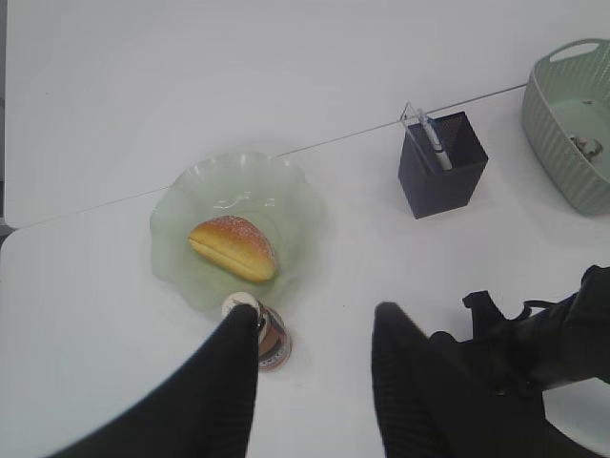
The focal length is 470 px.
[request] Placing a thin print of this photo face up on a lightbox and looking down, which side would the dark pen holder at pixel 437,169 appear on: right or left?
1) left
2) right
[reply] 2
[request] After a horizontal flip of this frame, like a selfie preview, where would the dark pen holder at pixel 437,169 appear: right or left?
1) right
2) left
[reply] 2
